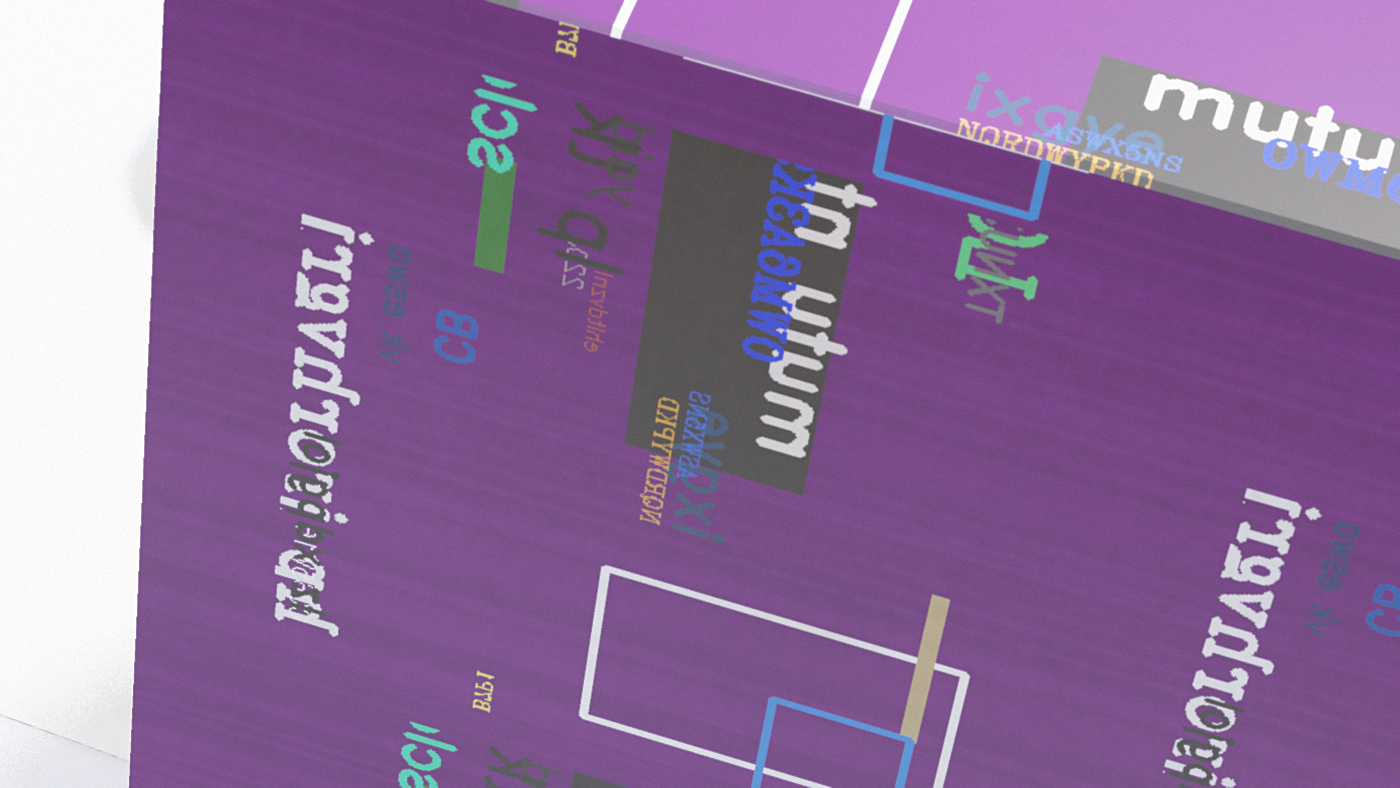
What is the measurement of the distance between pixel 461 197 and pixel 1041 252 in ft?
0.229

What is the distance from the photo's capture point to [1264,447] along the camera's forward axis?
1.767 feet

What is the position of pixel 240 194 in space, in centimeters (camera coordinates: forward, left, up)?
(55.7, 5.5, 2.4)

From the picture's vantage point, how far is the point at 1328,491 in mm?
540

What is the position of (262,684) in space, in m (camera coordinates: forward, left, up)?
(0.620, 0.058, -0.038)

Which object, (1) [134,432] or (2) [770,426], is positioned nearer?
(2) [770,426]

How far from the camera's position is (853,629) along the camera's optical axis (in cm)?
58.0

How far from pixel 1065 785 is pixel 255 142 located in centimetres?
13.2

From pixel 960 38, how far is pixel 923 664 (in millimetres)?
90

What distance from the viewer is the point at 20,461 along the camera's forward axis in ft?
2.889

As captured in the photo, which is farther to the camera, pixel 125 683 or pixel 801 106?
pixel 125 683

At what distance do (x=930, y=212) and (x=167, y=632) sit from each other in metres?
0.142

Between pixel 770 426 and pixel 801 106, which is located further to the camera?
pixel 770 426

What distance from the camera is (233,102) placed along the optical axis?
1.795 ft

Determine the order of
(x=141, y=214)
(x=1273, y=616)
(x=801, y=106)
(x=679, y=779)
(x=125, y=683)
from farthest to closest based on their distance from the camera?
(x=141, y=214) > (x=125, y=683) > (x=679, y=779) > (x=1273, y=616) > (x=801, y=106)

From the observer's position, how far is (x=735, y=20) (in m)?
0.526

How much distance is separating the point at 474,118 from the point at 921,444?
2.61 inches

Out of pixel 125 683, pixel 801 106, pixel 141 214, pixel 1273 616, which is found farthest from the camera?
pixel 141 214

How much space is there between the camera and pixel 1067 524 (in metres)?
0.556

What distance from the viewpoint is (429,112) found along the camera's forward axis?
539 mm

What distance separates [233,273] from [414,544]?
0.047 metres

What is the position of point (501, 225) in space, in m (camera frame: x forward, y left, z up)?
(0.549, 0.023, 0.020)

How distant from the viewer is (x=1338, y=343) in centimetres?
52.4
